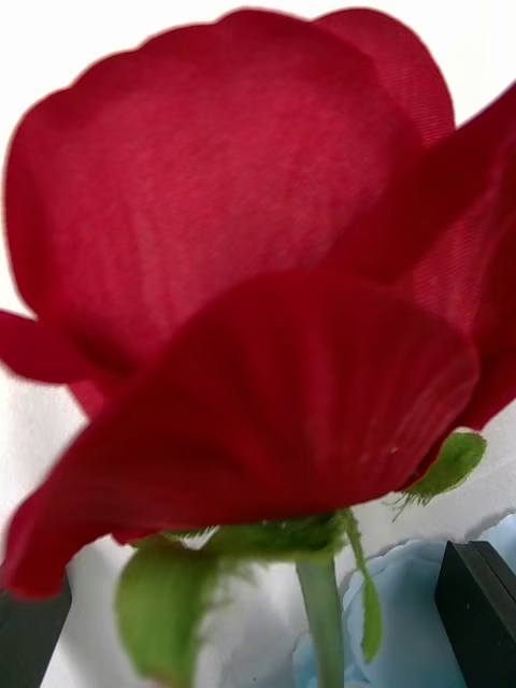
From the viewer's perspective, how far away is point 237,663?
102 millimetres

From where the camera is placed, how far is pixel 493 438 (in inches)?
3.97

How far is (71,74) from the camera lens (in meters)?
0.10

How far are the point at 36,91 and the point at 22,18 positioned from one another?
0.72 inches

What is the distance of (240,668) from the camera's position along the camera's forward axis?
0.334 ft

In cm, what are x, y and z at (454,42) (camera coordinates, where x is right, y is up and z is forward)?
(4.9, 7.5, 10.3)

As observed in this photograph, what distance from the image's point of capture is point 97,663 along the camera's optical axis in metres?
0.10

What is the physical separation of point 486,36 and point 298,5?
0.05 meters

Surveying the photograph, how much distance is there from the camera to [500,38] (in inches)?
4.03

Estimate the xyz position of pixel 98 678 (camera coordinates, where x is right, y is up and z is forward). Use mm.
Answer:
(-39, -84, 104)

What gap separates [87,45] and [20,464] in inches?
4.15

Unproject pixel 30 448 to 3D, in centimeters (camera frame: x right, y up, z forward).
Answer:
(-5.5, -2.6, 10.2)

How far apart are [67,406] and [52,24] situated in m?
0.10

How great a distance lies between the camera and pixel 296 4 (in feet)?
0.33

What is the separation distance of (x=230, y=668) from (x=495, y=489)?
0.08 metres

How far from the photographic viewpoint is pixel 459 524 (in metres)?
0.10

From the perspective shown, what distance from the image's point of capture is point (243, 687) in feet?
0.33

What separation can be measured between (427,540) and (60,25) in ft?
0.51
